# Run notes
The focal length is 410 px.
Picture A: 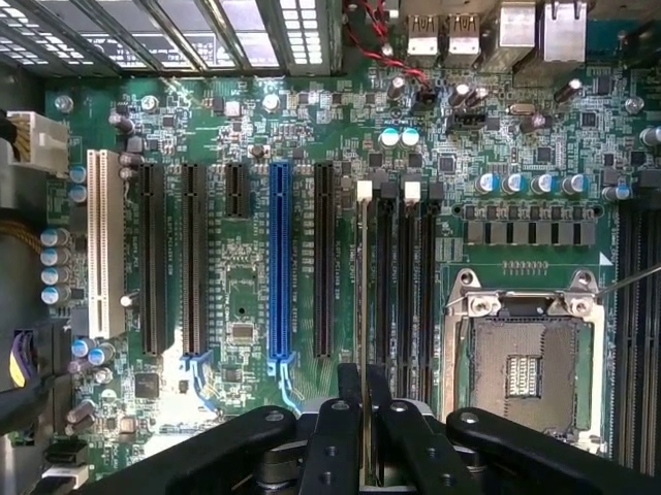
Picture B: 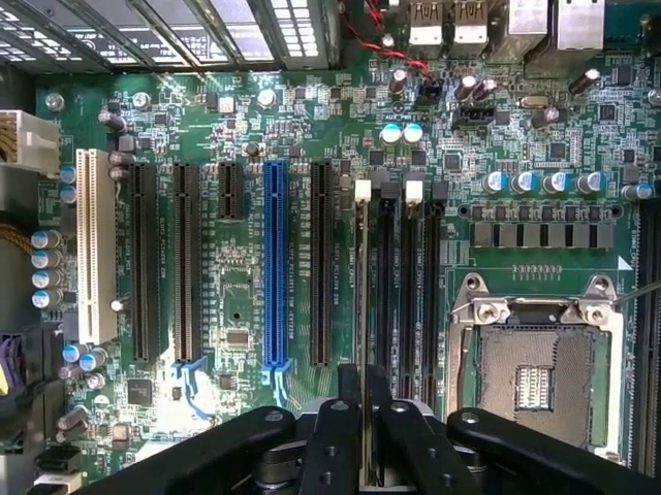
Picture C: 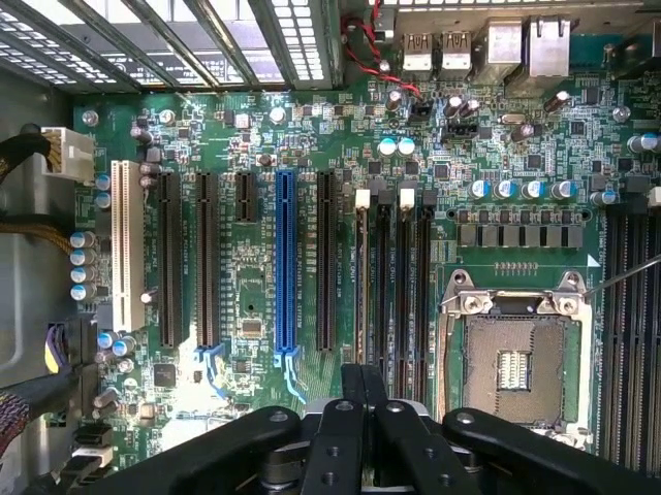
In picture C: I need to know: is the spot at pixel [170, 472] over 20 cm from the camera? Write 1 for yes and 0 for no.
0
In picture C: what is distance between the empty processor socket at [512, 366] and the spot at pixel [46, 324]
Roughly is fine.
24 cm.
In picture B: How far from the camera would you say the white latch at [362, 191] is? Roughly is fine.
16 cm.
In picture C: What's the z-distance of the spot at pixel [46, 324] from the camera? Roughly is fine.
21 cm.
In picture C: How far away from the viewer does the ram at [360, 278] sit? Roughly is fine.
21 cm.
